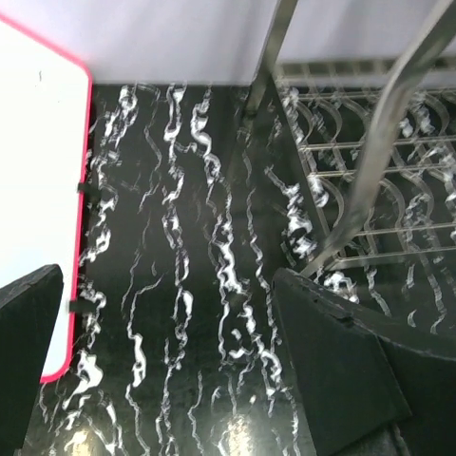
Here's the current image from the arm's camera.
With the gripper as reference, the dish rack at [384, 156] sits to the right.
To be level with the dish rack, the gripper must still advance 14.1 centimetres.
